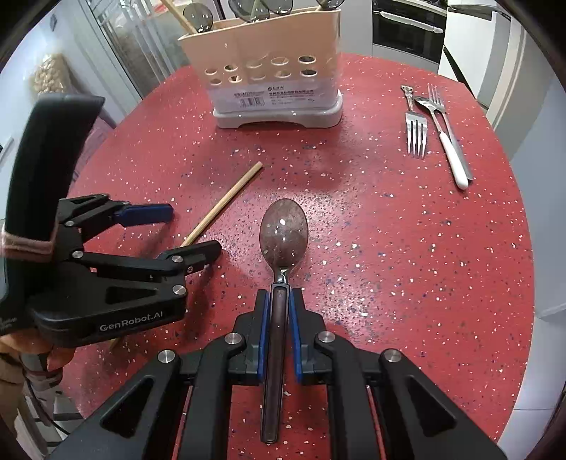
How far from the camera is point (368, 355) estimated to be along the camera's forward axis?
0.222ft

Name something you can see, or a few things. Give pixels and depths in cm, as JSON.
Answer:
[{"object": "dark spoon", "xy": [283, 237], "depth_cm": 12.7}, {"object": "white-handled utensil", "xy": [451, 156], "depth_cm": 16.0}, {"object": "holder", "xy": [269, 81], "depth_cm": 16.9}]

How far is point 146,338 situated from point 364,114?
0.327 meters

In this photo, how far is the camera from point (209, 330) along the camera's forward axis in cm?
14.5

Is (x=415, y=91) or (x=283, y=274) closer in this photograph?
(x=283, y=274)

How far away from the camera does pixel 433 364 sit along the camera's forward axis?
105 millimetres

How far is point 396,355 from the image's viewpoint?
0.060 metres

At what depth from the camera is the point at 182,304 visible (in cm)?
10.6

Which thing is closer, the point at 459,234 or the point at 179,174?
the point at 459,234

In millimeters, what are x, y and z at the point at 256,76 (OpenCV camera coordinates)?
(-20, -160, 165)

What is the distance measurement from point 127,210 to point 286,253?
13.0cm

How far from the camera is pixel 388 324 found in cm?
12.6

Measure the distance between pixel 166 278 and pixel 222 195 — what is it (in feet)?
0.340

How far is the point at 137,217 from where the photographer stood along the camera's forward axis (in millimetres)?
154

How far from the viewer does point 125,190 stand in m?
0.234

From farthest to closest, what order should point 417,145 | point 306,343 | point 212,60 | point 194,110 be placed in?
point 194,110
point 417,145
point 212,60
point 306,343

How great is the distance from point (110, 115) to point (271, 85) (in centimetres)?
141.6

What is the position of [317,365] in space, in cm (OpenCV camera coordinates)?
(1.4, 4.2, 6.4)
